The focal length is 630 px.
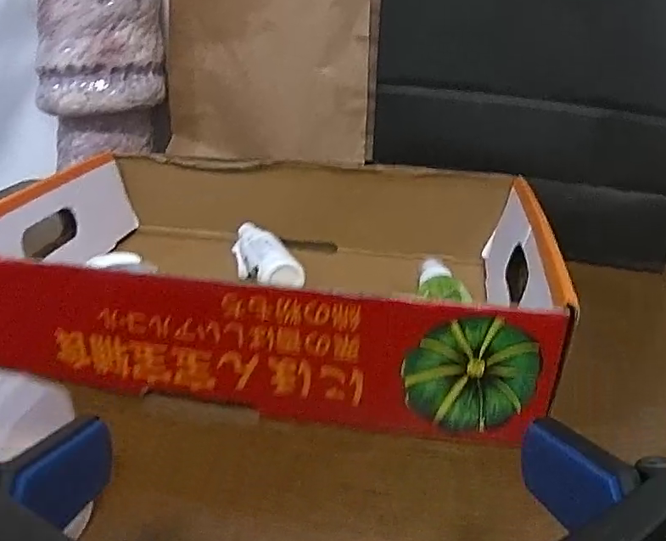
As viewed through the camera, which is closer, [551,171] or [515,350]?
[515,350]

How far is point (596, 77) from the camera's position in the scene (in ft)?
1.47

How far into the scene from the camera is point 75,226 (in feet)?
1.45

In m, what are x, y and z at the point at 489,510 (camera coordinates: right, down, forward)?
(0.064, 0.098, 0.239)

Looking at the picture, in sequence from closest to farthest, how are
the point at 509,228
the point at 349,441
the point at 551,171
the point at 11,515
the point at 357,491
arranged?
the point at 11,515, the point at 357,491, the point at 349,441, the point at 509,228, the point at 551,171

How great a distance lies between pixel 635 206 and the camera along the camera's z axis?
18.57 inches

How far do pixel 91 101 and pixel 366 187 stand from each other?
0.28 meters

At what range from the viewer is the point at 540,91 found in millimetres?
464

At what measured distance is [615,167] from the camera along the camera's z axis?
46.7 centimetres

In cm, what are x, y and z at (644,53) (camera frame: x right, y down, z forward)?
(24.4, -16.9, 43.0)

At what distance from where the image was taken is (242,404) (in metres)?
0.30

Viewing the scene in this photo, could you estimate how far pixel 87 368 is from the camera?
0.30m

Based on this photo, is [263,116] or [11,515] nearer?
[11,515]

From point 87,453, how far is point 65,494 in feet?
0.04

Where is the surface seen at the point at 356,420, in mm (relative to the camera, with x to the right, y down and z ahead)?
(11, 69, 285)

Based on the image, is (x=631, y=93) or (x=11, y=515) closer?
(x=11, y=515)

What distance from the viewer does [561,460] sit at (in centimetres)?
11.1

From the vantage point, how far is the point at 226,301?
270 mm

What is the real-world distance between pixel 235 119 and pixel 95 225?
0.18 m

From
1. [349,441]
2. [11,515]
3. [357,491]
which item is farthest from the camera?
[349,441]

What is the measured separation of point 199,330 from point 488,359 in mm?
127

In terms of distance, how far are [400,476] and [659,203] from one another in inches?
13.63

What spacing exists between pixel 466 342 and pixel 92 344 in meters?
0.18
